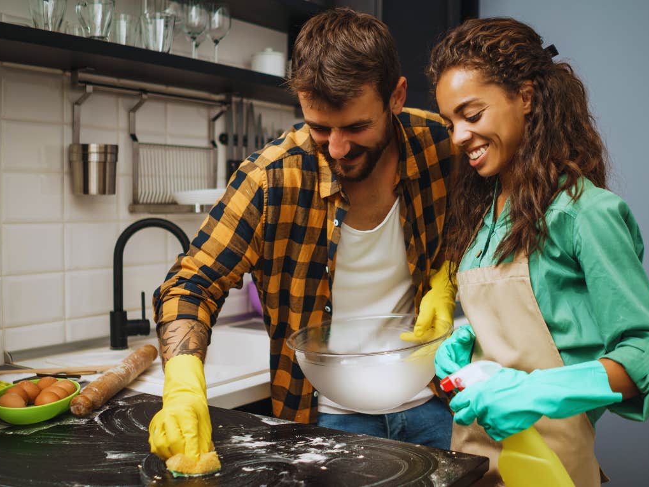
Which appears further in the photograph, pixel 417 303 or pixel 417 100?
pixel 417 100

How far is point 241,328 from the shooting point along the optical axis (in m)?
2.24

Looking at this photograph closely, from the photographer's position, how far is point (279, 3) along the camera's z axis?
2171 millimetres

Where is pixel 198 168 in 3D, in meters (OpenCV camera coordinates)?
(-0.41, -0.25, 2.23)

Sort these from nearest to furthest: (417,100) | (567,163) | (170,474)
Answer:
(170,474) → (567,163) → (417,100)

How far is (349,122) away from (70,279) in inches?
38.1

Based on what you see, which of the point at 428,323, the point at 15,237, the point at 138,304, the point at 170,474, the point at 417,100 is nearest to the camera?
the point at 170,474

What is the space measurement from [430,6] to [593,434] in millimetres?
1906

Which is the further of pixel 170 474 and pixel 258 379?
pixel 258 379

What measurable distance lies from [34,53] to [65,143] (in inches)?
11.6

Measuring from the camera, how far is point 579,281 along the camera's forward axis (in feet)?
3.74

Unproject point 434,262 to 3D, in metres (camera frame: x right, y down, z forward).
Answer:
(0.27, 0.05, 1.71)

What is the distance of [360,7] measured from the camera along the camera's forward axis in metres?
2.43

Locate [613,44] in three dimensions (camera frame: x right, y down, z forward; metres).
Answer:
(1.02, -0.70, 2.50)

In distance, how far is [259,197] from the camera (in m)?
1.52

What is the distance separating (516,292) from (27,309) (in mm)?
1268

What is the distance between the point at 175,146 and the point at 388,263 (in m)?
0.87

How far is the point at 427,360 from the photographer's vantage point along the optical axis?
1257 mm

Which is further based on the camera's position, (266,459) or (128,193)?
(128,193)

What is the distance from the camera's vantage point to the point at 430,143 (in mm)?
1725

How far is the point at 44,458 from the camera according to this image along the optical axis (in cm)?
105

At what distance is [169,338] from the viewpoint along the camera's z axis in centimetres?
128

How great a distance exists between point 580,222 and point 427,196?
623 mm
